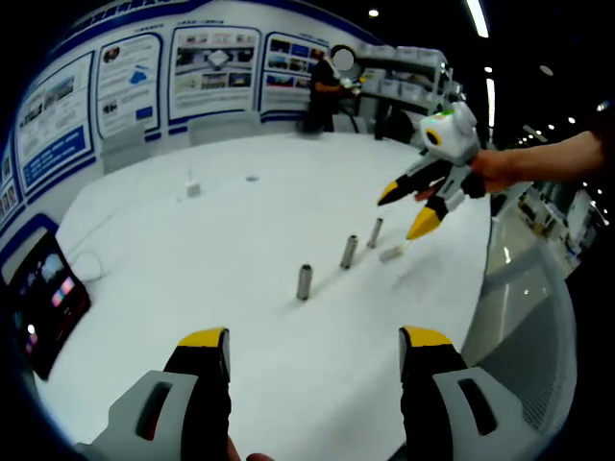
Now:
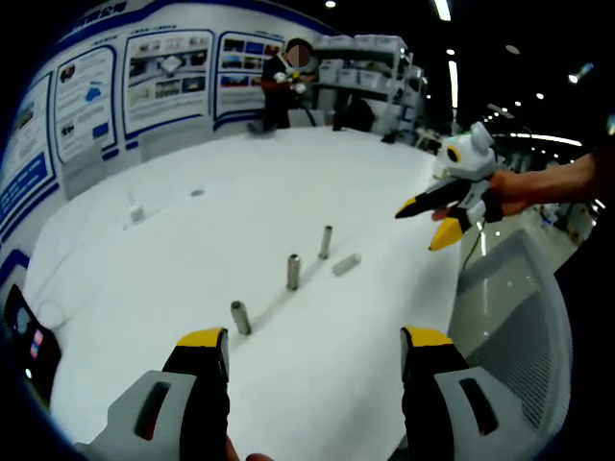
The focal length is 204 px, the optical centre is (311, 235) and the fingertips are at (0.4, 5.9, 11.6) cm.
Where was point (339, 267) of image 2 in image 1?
[384, 256]
